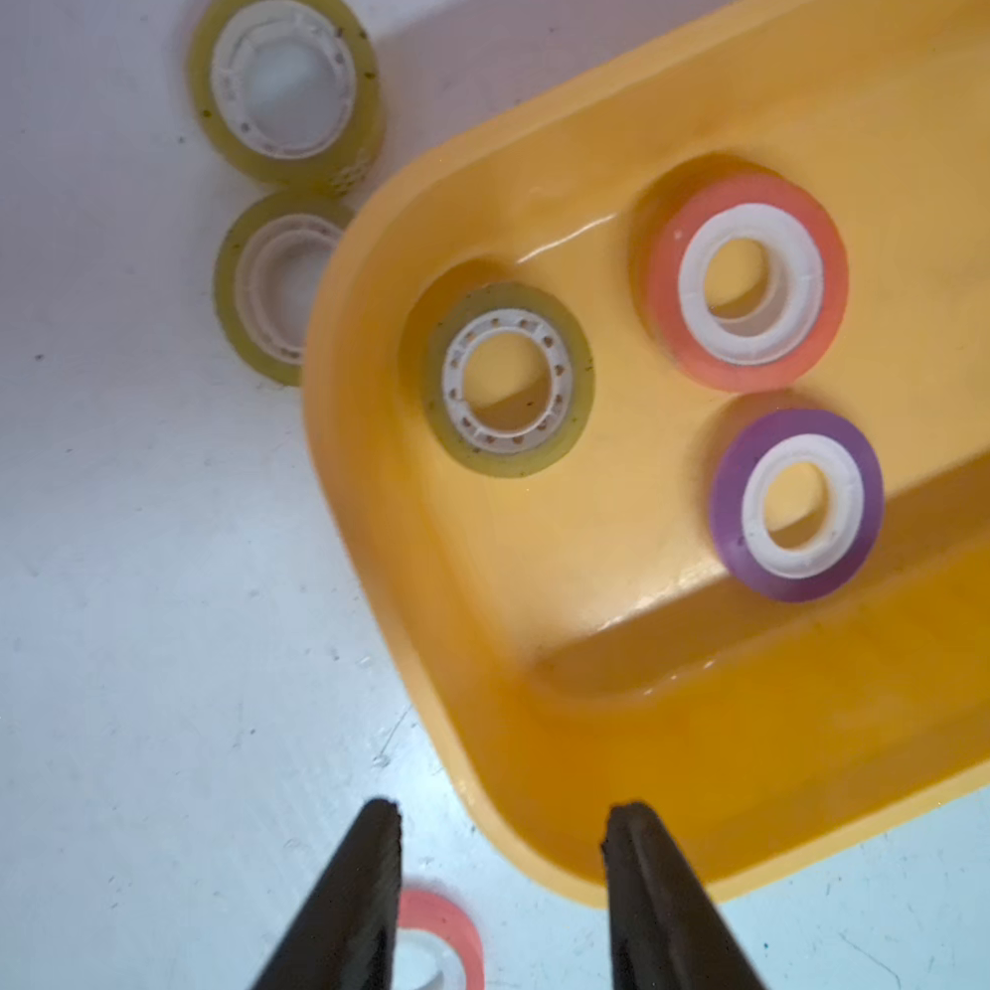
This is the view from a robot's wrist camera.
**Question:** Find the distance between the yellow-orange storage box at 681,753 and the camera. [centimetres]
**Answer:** The yellow-orange storage box at 681,753 sits about 19.1 cm away.

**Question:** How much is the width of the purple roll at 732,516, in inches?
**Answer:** Around 2.1 in, I'd say.

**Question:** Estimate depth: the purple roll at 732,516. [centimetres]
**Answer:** About 19.8 cm from the camera.

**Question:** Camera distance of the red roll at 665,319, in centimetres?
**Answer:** Looks like 18.1 cm.

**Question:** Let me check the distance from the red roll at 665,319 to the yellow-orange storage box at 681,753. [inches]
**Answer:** Around 4.5 in.

